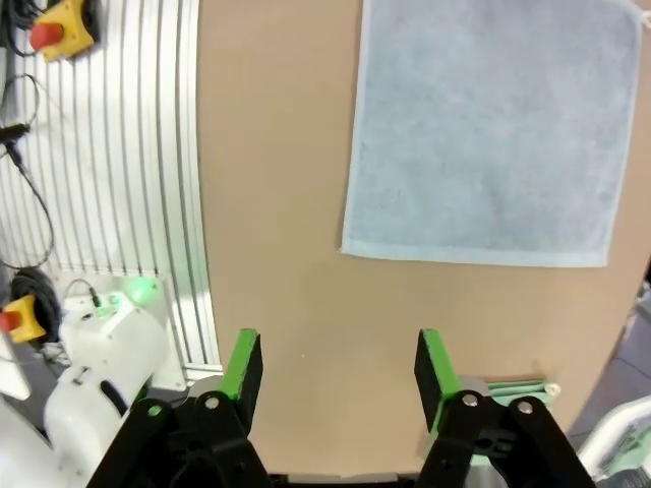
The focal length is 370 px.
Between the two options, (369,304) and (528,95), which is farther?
(369,304)

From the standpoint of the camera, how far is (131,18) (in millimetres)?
388

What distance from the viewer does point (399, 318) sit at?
1.354ft

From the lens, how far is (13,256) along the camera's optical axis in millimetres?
532

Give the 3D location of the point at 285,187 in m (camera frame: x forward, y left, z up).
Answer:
(0.352, 0.041, 0.063)

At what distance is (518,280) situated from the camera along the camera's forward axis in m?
0.39

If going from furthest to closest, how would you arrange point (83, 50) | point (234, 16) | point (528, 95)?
point (83, 50)
point (528, 95)
point (234, 16)

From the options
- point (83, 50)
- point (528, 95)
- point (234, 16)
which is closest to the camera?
point (234, 16)

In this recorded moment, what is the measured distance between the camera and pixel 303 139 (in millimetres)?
333

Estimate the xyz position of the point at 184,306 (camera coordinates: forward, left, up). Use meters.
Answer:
(0.568, 0.234, -0.087)

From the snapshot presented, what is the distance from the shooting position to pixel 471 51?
0.971 feet

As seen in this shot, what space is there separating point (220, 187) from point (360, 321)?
0.21 m

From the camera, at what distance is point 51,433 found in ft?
1.07

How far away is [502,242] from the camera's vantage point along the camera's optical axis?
37.5cm

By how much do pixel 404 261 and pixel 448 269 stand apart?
0.05 metres

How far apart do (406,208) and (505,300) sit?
173 mm

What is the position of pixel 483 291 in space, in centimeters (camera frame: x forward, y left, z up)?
(39.9, -18.0, -4.4)

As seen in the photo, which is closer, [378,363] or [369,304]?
[369,304]

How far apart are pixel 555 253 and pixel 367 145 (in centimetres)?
25.9

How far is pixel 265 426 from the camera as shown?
1.606ft

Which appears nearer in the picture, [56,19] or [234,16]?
[234,16]

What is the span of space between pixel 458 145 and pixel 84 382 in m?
0.53

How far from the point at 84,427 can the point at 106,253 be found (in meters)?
0.29
